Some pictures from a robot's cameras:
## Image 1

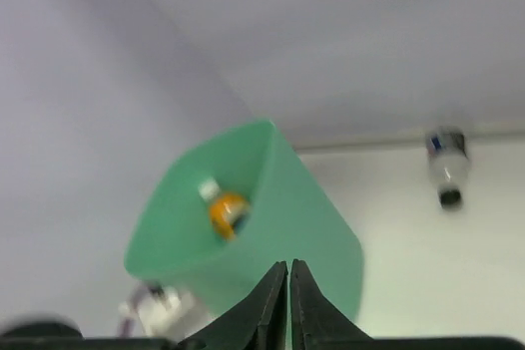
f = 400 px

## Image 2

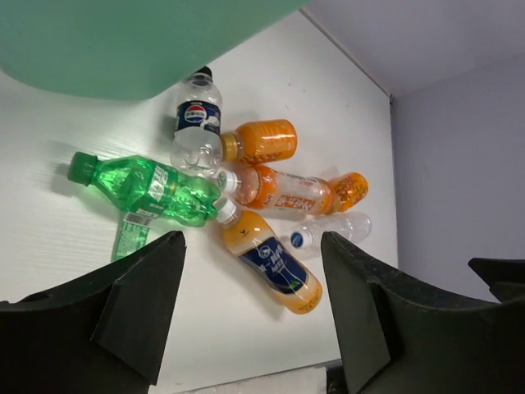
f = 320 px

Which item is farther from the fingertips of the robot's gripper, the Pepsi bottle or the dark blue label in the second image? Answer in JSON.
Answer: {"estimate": "dark blue label"}
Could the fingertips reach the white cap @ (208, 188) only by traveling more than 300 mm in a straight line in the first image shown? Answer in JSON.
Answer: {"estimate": true}
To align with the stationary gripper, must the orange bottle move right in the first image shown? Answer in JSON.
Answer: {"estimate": true}
